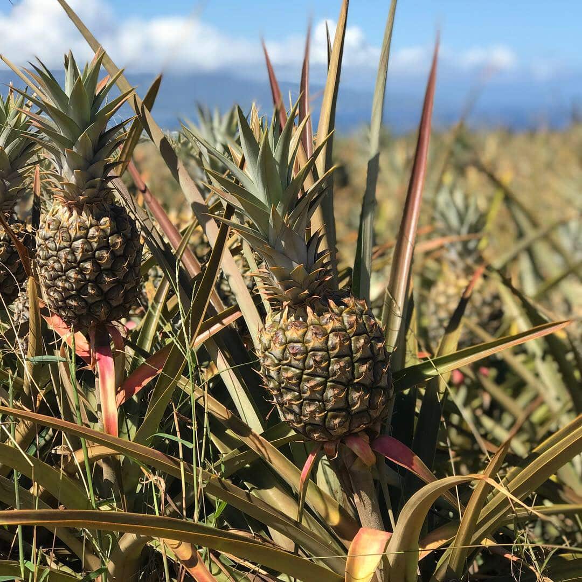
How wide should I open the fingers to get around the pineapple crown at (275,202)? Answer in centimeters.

11 cm

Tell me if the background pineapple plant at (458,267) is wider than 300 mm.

Nope

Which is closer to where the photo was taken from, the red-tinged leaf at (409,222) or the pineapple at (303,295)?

The pineapple

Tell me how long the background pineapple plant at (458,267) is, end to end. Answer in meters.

0.35 m

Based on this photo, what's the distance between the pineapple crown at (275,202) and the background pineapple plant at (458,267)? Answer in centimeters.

113 cm

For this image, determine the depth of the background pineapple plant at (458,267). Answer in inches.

72 in

